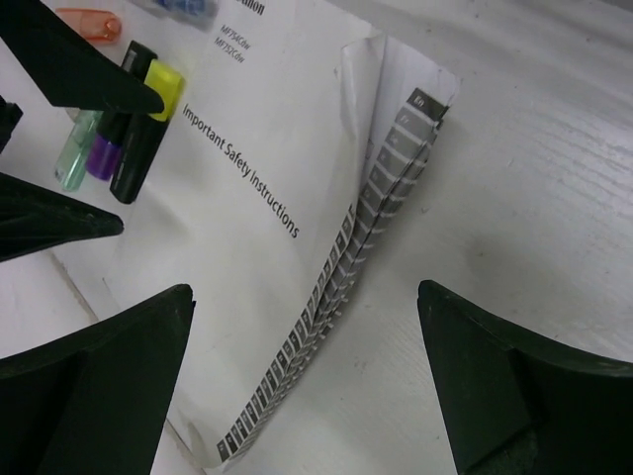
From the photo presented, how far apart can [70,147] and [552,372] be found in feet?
1.192

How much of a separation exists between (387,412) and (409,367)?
0.090 ft

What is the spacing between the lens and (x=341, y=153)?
7.94 inches

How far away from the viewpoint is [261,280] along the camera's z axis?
23.4cm

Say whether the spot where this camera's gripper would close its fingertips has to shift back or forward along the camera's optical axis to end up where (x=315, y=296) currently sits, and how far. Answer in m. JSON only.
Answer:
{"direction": "forward", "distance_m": 0.040}

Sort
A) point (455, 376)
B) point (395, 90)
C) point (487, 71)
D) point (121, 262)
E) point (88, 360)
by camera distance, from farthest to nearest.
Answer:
point (121, 262)
point (487, 71)
point (395, 90)
point (455, 376)
point (88, 360)

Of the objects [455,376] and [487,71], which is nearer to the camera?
[455,376]

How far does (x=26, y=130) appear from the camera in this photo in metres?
0.381

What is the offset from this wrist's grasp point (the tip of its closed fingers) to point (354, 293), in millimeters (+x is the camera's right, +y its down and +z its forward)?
(24, 8, 53)

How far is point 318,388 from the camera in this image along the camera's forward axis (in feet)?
0.710

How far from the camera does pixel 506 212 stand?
0.163 m

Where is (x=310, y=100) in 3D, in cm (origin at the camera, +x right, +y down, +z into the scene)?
(-0.5, -7.5, 21.1)

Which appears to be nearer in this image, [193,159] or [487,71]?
[487,71]

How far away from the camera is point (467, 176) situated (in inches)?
6.72

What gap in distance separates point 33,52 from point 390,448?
29.5 centimetres

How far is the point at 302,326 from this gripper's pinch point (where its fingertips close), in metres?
0.055

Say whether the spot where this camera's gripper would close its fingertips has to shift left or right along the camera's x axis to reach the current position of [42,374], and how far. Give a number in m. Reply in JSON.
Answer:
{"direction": "left", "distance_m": 0.045}

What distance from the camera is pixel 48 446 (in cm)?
7.0

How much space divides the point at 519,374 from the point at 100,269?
334mm

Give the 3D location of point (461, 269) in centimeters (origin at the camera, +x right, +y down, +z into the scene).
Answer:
(6.4, 1.3, 17.4)

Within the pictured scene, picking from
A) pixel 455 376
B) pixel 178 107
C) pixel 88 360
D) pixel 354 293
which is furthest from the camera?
pixel 178 107

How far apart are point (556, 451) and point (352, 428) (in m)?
0.156

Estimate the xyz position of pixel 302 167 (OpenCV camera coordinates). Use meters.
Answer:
(-0.009, -0.040, 0.215)

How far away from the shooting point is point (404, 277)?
0.188m

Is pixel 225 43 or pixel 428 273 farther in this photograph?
pixel 225 43

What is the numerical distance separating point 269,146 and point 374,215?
101 mm

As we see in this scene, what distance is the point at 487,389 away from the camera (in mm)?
89
